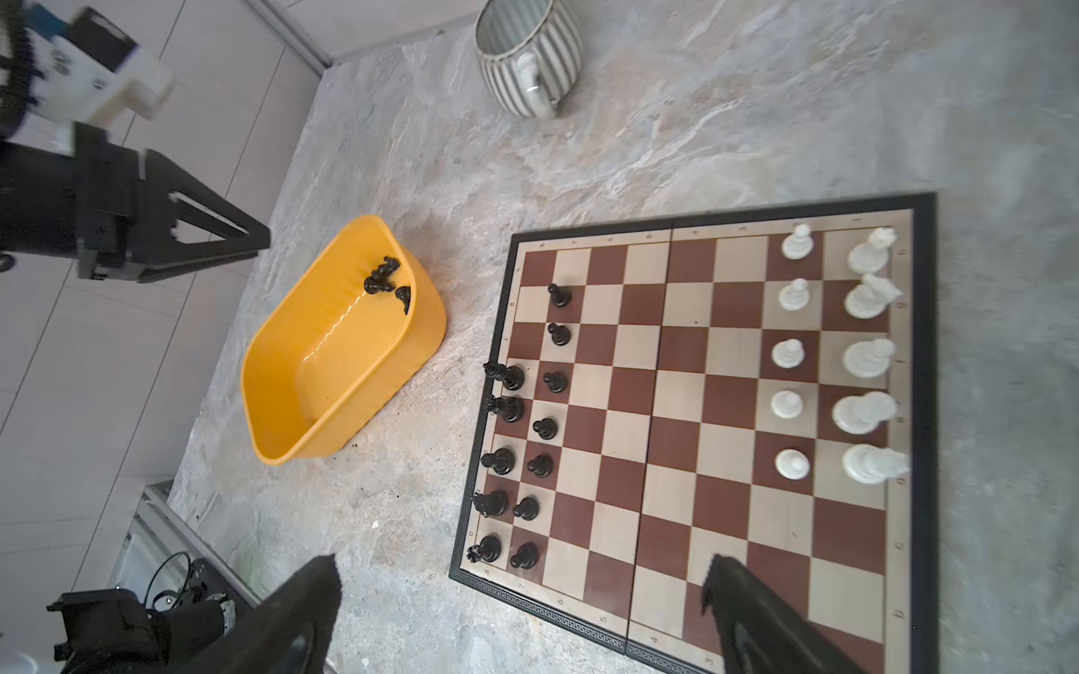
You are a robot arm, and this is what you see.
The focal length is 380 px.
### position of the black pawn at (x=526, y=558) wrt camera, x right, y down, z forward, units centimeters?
(0.5, 13.3, 27.9)

